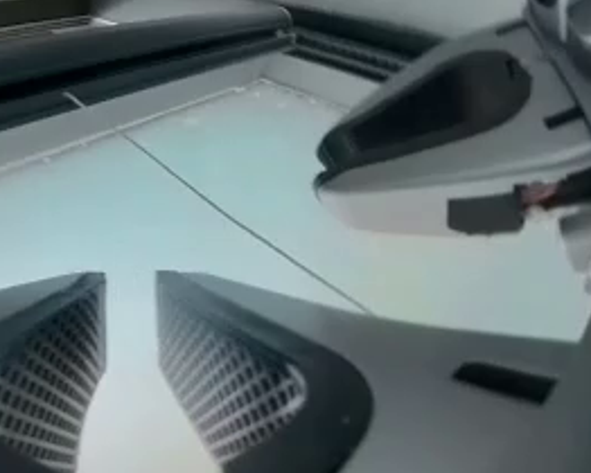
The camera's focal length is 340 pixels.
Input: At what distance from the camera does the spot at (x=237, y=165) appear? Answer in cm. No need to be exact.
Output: 32
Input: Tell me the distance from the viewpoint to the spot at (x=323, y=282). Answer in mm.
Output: 245
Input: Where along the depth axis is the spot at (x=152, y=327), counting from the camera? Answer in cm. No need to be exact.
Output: 18
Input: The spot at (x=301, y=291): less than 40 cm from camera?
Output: yes
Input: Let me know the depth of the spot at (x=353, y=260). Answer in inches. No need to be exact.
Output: 11
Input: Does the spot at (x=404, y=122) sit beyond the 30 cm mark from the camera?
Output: no
